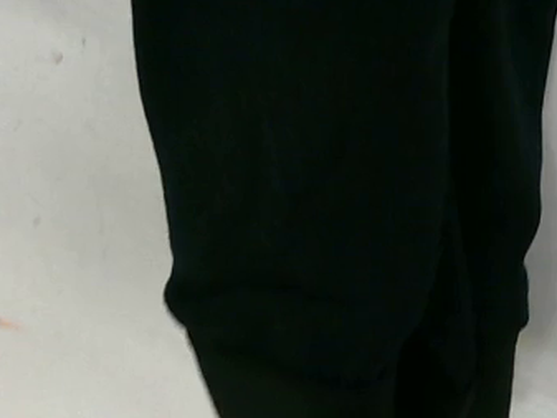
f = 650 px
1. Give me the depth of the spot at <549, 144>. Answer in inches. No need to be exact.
The spot at <549, 144> sits about 6 inches away.
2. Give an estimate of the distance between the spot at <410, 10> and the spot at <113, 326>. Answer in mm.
Around 175 millimeters, point to point.
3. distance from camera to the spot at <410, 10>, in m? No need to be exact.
That's 0.12 meters.
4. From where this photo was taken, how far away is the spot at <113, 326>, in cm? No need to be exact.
25 centimeters.
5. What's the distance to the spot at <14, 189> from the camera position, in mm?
The depth is 232 millimeters.
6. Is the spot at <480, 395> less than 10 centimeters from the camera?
no
